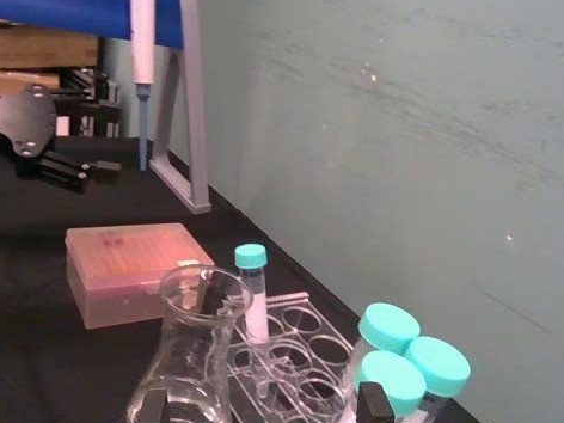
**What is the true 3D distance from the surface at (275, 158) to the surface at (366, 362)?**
32.4 inches

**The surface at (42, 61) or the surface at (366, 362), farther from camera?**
the surface at (42, 61)

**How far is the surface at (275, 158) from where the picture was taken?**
41.0 inches

